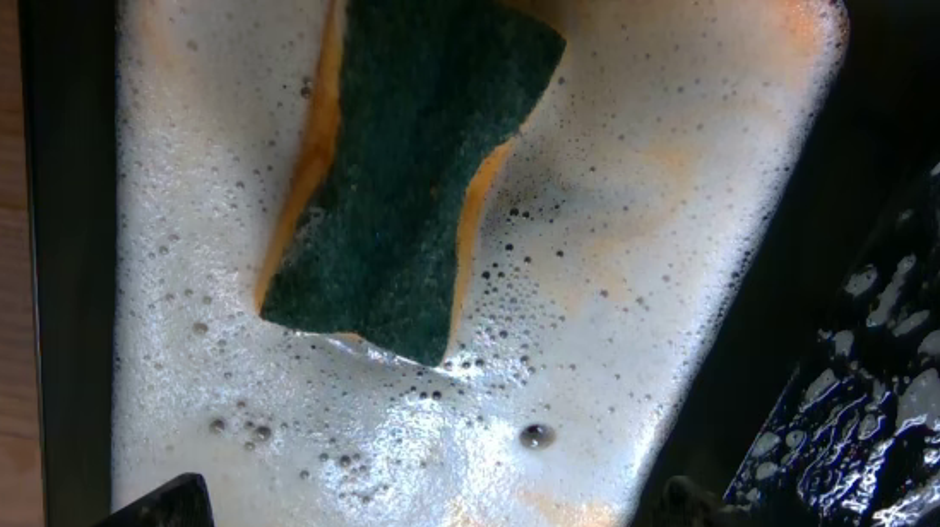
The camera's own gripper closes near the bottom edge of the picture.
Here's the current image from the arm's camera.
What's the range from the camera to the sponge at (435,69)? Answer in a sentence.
Seen from the camera, the sponge at (435,69) lies at a depth of 12.3 centimetres.
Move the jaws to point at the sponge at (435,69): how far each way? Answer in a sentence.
To aim the arm at the sponge at (435,69), jog it 0.1 centimetres to the right and 6.6 centimetres up.
